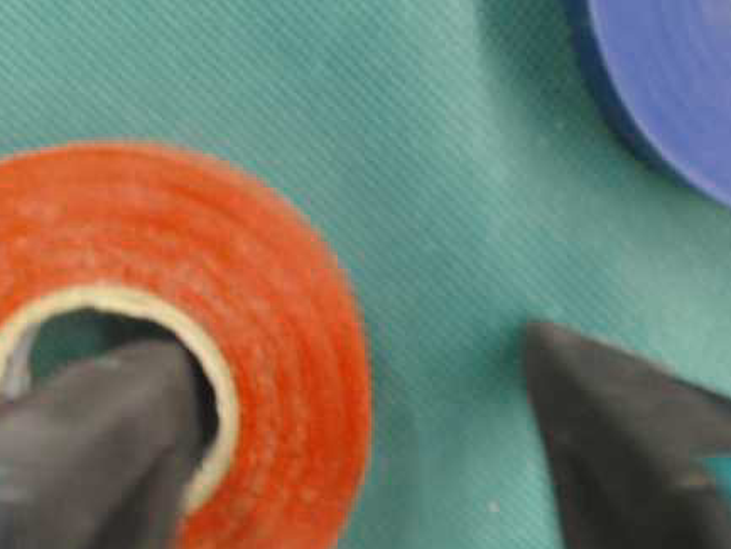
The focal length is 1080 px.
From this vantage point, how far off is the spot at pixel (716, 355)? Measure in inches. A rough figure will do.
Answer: About 6 inches
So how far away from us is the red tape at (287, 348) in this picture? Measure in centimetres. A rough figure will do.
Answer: About 14 centimetres
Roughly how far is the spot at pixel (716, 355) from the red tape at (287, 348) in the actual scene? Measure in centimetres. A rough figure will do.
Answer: About 7 centimetres
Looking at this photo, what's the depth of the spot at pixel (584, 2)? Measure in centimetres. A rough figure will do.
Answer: About 14 centimetres
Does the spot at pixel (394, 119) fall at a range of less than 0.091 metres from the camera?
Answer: Nope
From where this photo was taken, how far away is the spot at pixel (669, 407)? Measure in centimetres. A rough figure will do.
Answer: About 12 centimetres
